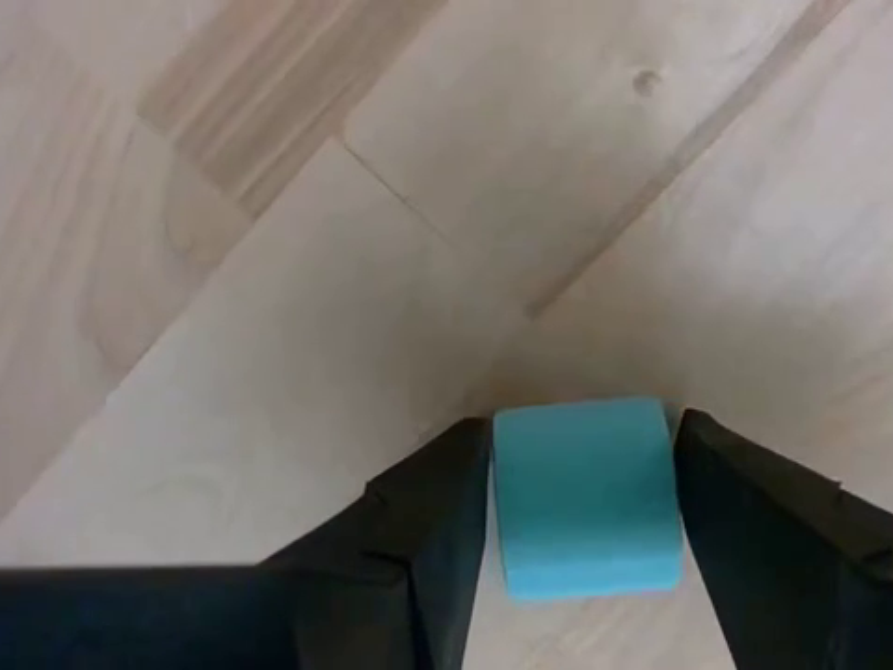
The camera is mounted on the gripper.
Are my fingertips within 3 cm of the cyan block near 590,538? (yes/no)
Yes.
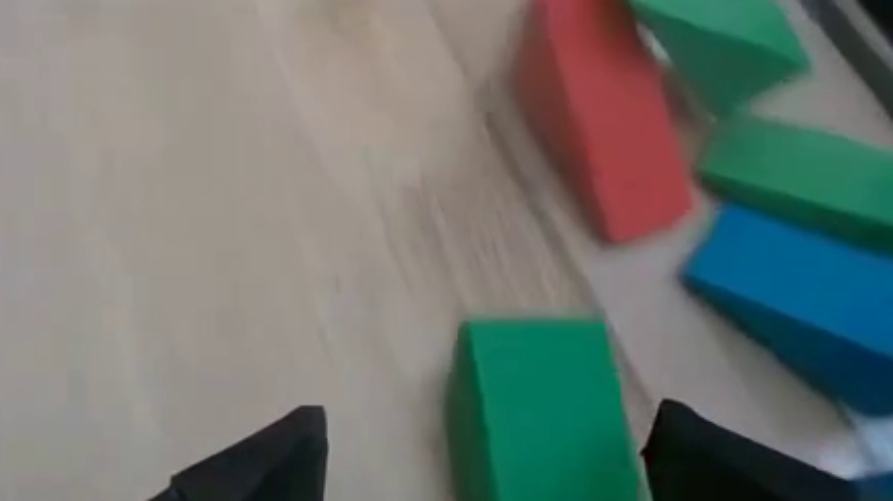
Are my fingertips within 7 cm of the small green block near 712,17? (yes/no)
No.
